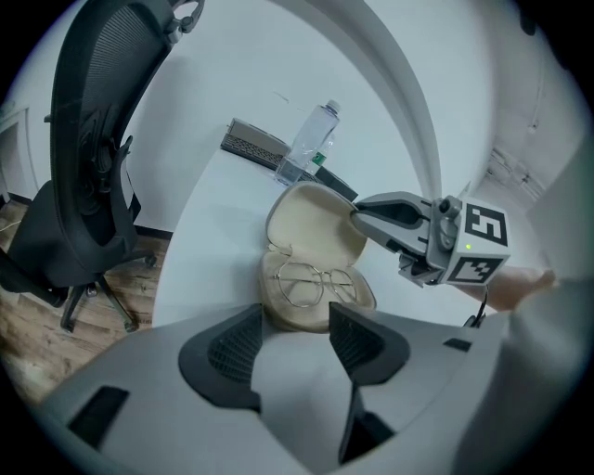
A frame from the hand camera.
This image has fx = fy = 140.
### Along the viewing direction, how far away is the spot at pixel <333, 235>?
18.7 cm

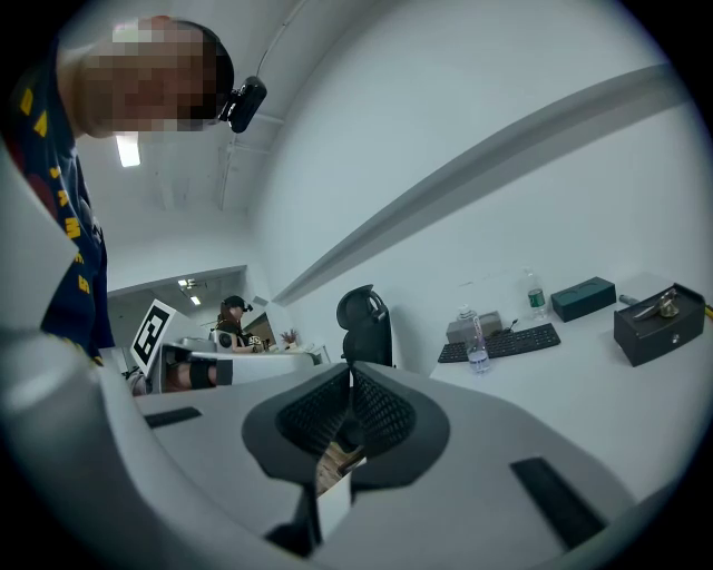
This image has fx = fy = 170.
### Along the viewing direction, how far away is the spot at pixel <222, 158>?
146.6 cm

